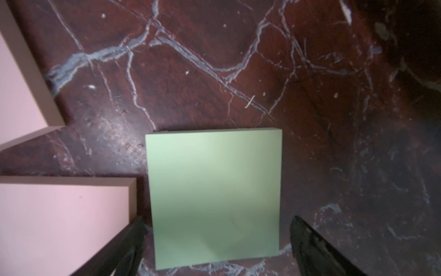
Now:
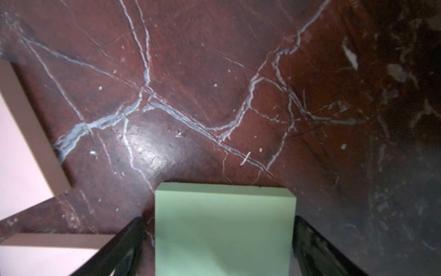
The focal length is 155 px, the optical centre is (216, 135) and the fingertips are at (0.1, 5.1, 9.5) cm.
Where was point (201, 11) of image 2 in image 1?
out of view
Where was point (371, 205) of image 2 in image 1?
[356, 150]
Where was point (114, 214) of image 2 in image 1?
[114, 156]
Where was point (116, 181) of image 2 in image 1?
[117, 119]
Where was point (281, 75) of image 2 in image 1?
[286, 22]
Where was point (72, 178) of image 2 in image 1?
[67, 114]
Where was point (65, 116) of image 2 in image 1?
[60, 43]
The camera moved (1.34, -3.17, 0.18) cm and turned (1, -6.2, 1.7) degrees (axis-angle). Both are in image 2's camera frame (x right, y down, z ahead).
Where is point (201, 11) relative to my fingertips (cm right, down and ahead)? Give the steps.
Same point in image 1: out of view, so can't triangulate
Estimated depth ≈ 8.5 cm
Right of the camera ≈ -0.8 cm
Down from the camera ≈ -6.3 cm
From the fingertips = (right, down, depth) - fingertips = (-0.8, -6.3, 8.5) - (0.1, 5.1, 9.5) = (-0.9, -11.4, -1.0) cm
If I closed now, would that point be between the fingertips? no
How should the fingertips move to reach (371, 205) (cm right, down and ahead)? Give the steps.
Same point in image 1: (356, 150)
Lens distortion: small
Corrected for the turn = (356, 150) rotated by (-1, 6.2, -1.7) degrees = (391, 150)
Parallax in y = 150 - 205 = -55 px
Pixels from centre = 150 - 135 = 15 px
Depth = (focal length · move down - pixels from centre · move ahead) / parallax = (155 · (-3.17) - 15 · 0.18) / (-55) = (-491.35 - 2.7) / (-55) = -494.05 / (-55) = 9.0 cm
Right of the camera ≈ 9.0 cm
Down from the camera ≈ 3.8 cm
From the fingertips = (right, down, depth) - fingertips = (9.0, 3.8, 9.0) - (0.1, 5.1, 9.5) = (8.9, -1.3, -0.5) cm
If I closed now, would that point be between the fingertips? no
